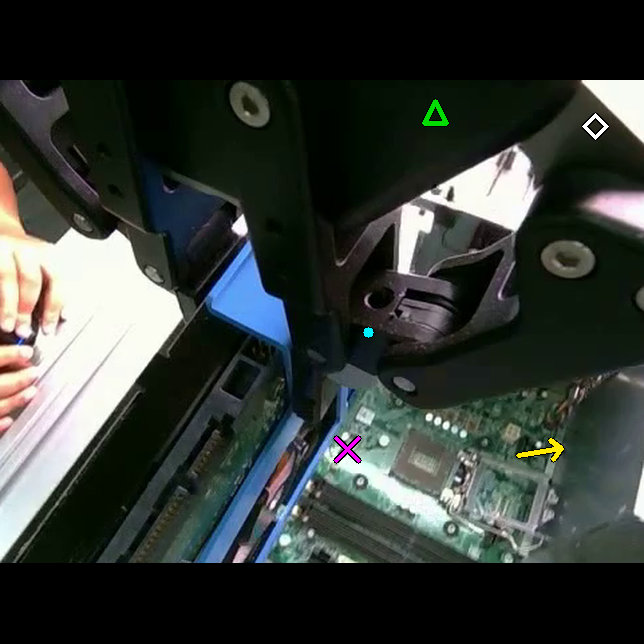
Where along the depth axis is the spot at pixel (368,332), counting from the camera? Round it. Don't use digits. Eleven centimetres.
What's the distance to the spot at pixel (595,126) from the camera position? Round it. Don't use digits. Six centimetres.
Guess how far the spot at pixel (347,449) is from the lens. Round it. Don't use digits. Forty-three centimetres.
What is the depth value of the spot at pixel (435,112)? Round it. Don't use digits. Six centimetres.
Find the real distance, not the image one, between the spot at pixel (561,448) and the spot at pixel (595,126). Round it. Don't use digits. Forty-two centimetres.
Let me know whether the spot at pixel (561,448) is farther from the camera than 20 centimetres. Yes.
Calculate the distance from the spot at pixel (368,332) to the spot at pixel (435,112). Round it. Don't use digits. Six centimetres.
